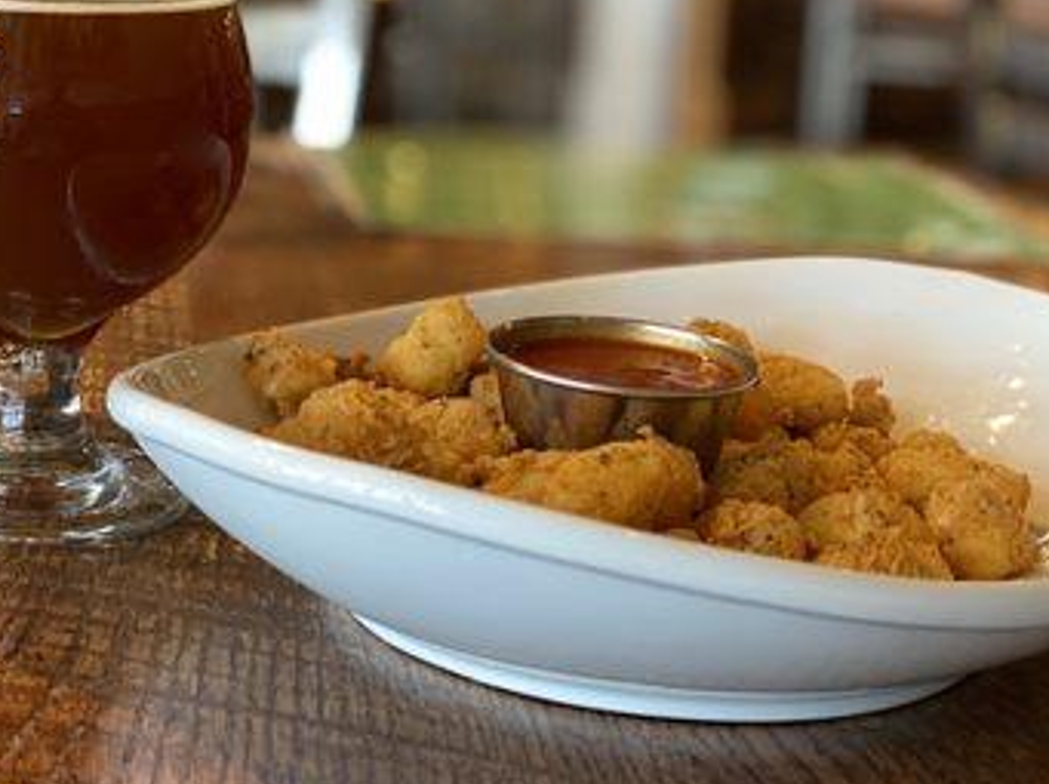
How far is the glass foot from where the picture was taken? Reply in plain English.
=> Somewhere near 80.1 centimeters.
please estimate depth for the stainless steel ramekin
Reply in plain English.
=> Maybe 73.4 centimeters.
I'd like the distance from the camera to the beer glass located at x=41, y=149. Reply in plain English.
=> Depth: 76.7 centimeters.
Checking: how far is the glass foot located at x=35, y=496 from the stainless steel ramekin located at x=613, y=404? Reply in plain English.
=> The distance is about 14.7 centimeters.
